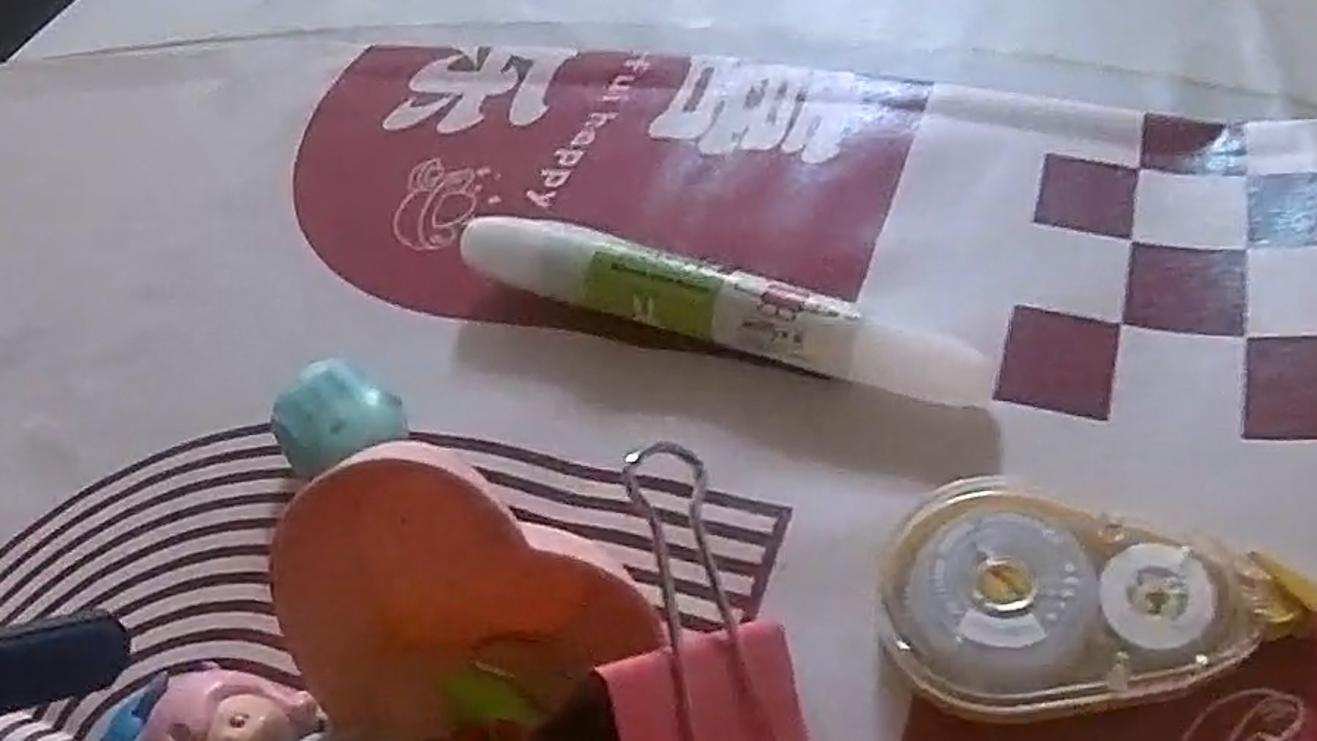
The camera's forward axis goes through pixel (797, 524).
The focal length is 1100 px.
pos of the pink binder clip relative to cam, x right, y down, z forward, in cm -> [-1.1, 3.6, 17.5]
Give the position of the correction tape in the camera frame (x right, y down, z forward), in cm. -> [5.1, 1.7, 20.5]
